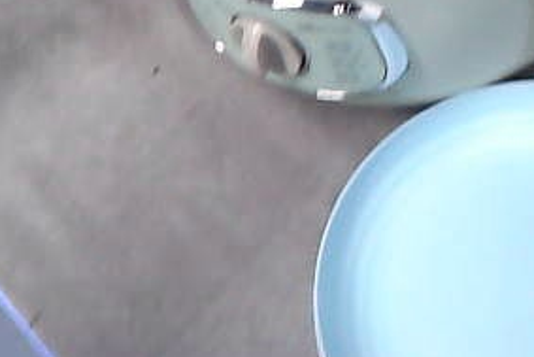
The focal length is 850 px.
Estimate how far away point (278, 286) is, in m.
0.432
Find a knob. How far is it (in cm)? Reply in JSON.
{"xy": [267, 50], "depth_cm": 39.9}
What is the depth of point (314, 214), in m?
0.447
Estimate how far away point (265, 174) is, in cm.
46.9
